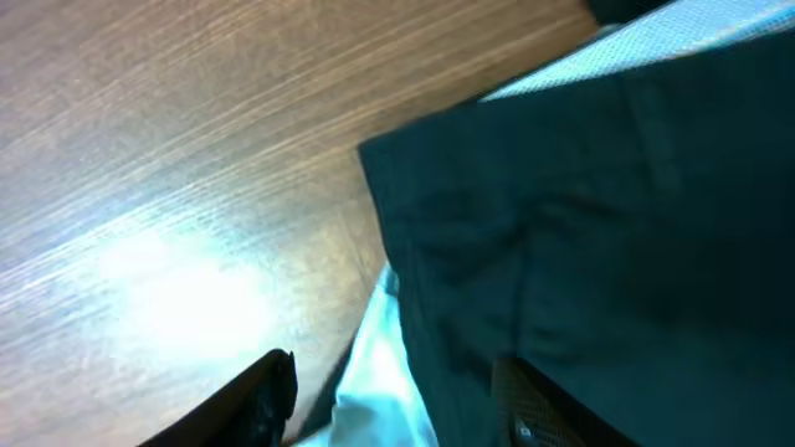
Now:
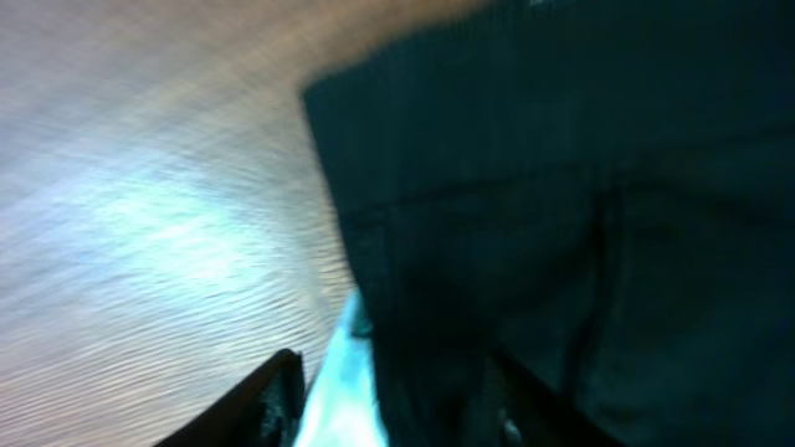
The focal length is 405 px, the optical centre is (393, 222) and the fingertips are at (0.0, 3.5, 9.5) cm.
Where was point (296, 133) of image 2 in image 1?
[354, 172]
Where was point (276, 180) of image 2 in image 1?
[340, 200]
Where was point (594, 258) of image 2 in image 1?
[520, 241]
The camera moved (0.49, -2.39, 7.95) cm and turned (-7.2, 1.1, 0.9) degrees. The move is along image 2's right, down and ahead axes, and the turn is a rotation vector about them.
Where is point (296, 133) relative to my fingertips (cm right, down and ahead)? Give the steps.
Match in image 1: (354, 172)
Lens distortion: small
With the camera's turn undone = (354, 172) rotated by (7.2, -1.1, -0.9) degrees = (344, 120)
Disparity in x = 344 - 296 = 48 px
Pixels from centre = 344 - 393 = -49 px
Depth = (focal length * move right - pixels from centre * move ahead) / disparity = (405 * 0.49 - (-49) * 7.95) / 48 = (198.45 - (-389.55)) / 48 = 588 / 48 = 12.2 cm
Right of the camera = (x - centre x) * depth / focal length = (296 - 393) * 12.2 / 405 = -2.9 cm
Down from the camera = (y - centre y) * depth / focal length = (133 - 222) * 12.2 / 405 = -2.7 cm
Offset = (right, down, depth) - fingertips = (-2.9, -2.7, 12.2) - (0.0, 3.5, 9.5) = (-2.9, -6.2, 2.7) cm
Would closing now pinch that exact spot? no
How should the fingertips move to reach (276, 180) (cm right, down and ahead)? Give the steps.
Match in image 1: (340, 200)
Lens distortion: small
With the camera's turn undone = (340, 200) rotated by (7.2, -1.1, -0.9) degrees = (330, 149)
Disparity in x = 330 - 276 = 54 px
Pixels from centre = 330 - 393 = -63 px
Depth = (focal length * move right - pixels from centre * move ahead) / disparity = (405 * 0.49 - (-63) * 7.95) / 54 = (198.45 - (-500.85)) / 54 = 699.3 / 54 = 12.9 cm
Right of the camera = (x - centre x) * depth / focal length = (276 - 393) * 12.9 / 405 = -3.7 cm
Down from the camera = (y - centre y) * depth / focal length = (180 - 222) * 12.9 / 405 = -1.3 cm
Offset = (right, down, depth) - fingertips = (-3.7, -1.3, 12.9) - (0.0, 3.5, 9.5) = (-3.7, -4.8, 3.4) cm
Would closing now pinch that exact spot? no
